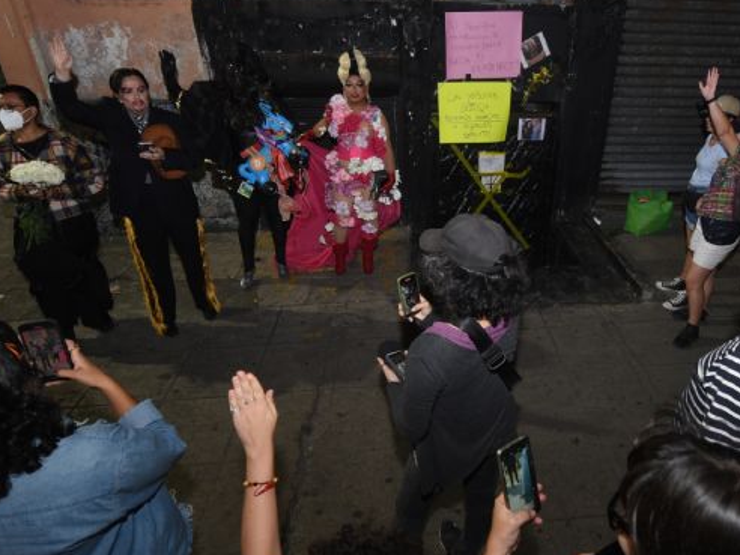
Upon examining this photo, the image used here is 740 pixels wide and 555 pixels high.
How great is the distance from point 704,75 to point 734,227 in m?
3.40

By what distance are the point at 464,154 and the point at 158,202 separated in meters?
2.93

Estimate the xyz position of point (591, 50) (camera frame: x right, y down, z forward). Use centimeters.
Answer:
(250, -256, 577)

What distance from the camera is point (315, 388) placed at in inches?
177

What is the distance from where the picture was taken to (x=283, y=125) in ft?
17.8

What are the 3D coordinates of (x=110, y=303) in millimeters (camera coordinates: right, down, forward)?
(-2356, 240, 5480)

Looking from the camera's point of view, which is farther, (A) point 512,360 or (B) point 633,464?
(A) point 512,360

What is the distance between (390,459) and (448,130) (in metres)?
3.39

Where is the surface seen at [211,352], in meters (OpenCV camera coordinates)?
(-1.36, 0.67, 5.05)

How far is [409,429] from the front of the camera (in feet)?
7.73

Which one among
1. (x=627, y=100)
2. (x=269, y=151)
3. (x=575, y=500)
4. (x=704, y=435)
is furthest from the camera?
(x=627, y=100)

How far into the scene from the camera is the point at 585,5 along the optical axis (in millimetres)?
5553

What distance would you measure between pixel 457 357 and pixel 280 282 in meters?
4.11

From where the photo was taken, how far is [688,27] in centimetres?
592

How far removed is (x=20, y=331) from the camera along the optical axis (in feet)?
7.29

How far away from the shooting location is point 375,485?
359cm

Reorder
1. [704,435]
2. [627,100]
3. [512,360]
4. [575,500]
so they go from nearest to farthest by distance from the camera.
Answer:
[704,435] < [512,360] < [575,500] < [627,100]

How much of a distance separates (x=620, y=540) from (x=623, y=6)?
603 cm

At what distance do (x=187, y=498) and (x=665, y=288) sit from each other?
465cm

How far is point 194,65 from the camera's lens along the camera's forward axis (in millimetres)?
6204

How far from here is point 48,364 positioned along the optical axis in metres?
2.26

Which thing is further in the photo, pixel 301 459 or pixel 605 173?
pixel 605 173

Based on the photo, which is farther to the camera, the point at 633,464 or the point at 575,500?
the point at 575,500
